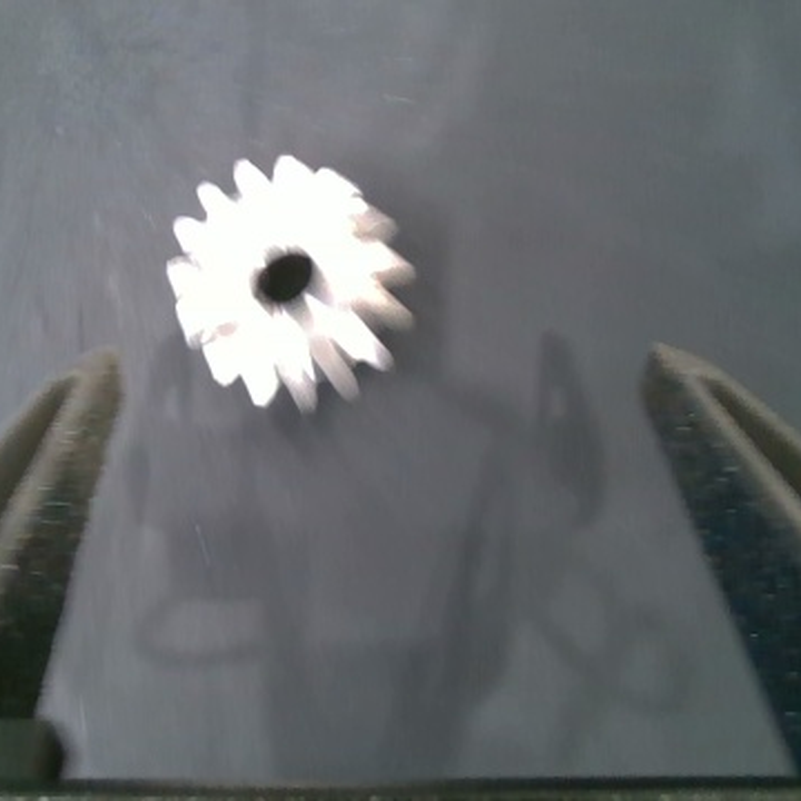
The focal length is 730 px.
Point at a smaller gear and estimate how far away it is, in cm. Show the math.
Location: (252, 321)
Edge pixels: (208, 182), (353, 362)
Size in pixels = √((353 - 208)² + (362 - 182)²) = 231 px
Actual size ≈ 5.0 cm
Depth = focal length × actual size / size in pixels = 730 × 5.0 / 231 = 15.8 cm
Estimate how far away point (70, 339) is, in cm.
18.5
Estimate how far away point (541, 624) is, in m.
0.198
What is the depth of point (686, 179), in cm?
17.3
